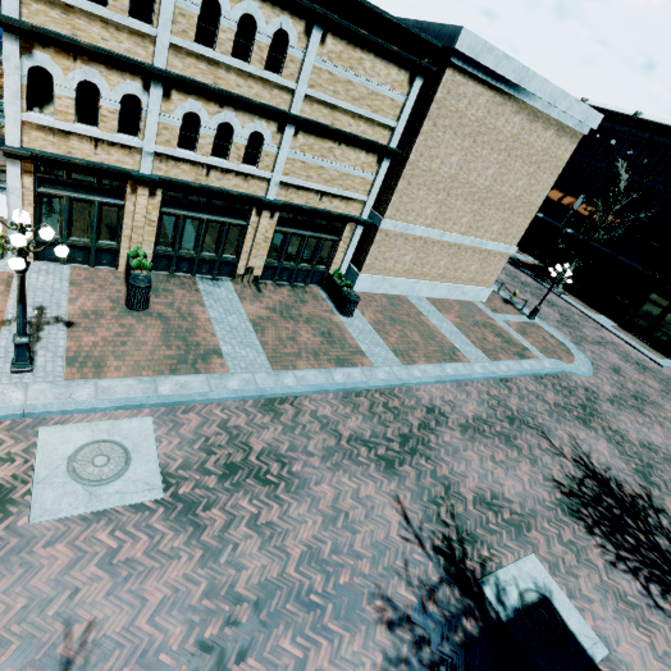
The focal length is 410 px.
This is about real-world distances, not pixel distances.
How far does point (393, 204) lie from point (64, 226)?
11.5 metres

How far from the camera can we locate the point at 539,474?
12633 millimetres

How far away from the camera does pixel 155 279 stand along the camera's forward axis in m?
13.7

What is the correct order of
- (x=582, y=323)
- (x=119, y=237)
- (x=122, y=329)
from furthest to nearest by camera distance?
(x=582, y=323) → (x=119, y=237) → (x=122, y=329)

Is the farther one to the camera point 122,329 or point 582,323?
point 582,323

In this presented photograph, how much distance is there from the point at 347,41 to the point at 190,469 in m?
12.5

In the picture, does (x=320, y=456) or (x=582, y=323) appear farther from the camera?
(x=582, y=323)

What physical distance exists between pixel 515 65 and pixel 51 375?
17.7m

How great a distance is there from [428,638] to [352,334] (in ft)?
30.6

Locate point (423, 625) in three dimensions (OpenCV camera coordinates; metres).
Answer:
(1.63, 5.32, 7.91)

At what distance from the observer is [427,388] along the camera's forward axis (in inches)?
562

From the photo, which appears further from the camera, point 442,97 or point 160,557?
point 442,97

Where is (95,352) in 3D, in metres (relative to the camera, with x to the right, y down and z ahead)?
(-5.91, 0.39, 10.27)

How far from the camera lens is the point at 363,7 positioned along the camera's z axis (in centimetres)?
1141

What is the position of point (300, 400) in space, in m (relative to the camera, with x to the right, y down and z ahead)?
(-0.97, 1.77, 11.62)

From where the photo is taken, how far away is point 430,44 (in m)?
12.7

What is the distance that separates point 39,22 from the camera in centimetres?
896

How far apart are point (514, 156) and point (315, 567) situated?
696 inches

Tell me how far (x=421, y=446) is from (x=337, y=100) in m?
11.0

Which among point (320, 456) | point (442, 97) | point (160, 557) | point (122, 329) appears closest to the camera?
point (160, 557)

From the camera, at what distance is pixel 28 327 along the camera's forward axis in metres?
10.2

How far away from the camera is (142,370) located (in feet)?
33.9

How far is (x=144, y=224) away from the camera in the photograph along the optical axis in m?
12.8
